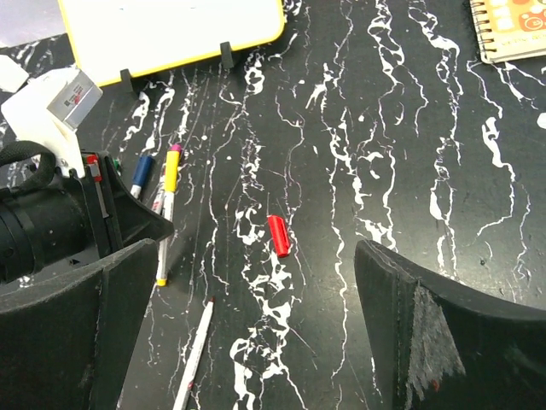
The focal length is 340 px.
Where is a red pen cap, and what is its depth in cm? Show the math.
Pixel: (277, 226)
Edges: (274, 215), (285, 256)
Size in the image = √((285 - 274)² + (256 - 215)²) = 42 px
True size ≈ 4.3 cm
Depth = focal length × true size / size in the image = 340 × 4.3 / 42 = 34.8 cm
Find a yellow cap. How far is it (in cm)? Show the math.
Pixel: (173, 155)
Edges: (170, 191), (173, 151)
Size in the image = √((173 - 170)² + (191 - 151)²) = 40 px
True size ≈ 5.0 cm
Depth = focal length × true size / size in the image = 340 × 5.0 / 40 = 42.5 cm
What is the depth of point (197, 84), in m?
0.450
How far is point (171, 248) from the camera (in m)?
0.376
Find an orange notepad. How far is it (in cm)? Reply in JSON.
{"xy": [510, 26], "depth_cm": 33.2}
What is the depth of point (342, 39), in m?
0.403
